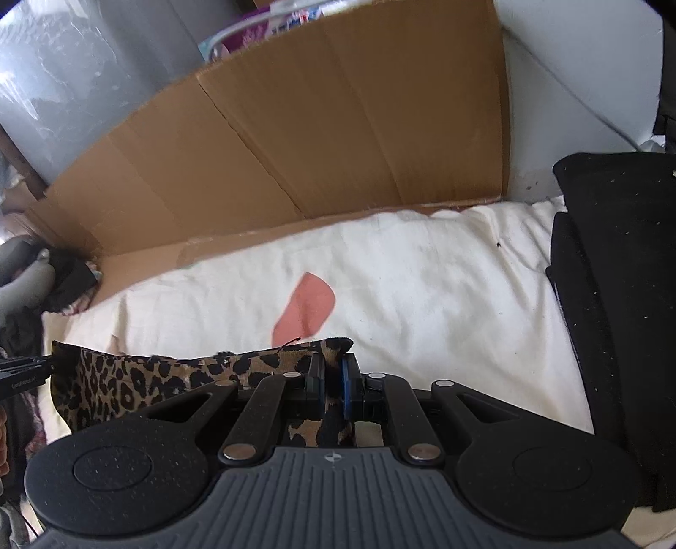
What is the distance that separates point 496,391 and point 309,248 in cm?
21.8

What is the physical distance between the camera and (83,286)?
0.498 meters

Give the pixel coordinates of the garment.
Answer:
[140, 380]

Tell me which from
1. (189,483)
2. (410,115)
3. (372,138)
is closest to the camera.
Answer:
(189,483)

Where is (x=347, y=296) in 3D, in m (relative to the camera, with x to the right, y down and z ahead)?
(0.011, 0.011, 0.266)

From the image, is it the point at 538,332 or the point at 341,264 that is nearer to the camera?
the point at 538,332

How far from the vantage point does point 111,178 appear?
36.3cm

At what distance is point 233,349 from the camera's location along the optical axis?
0.280 meters

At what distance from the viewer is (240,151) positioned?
0.924ft

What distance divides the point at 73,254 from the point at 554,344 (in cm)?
89.5

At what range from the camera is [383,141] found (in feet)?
0.806

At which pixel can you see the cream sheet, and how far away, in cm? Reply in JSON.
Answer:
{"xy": [423, 287], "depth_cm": 23.6}

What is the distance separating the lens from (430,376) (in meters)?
0.203

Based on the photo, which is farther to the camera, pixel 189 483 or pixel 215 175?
pixel 215 175

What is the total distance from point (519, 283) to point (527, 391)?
0.082 metres

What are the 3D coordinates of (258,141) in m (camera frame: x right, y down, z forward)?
(-0.072, -0.134, 0.265)

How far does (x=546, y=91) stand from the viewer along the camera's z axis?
0.604 feet

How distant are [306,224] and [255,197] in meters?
0.068

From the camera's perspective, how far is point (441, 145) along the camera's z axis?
0.237 metres
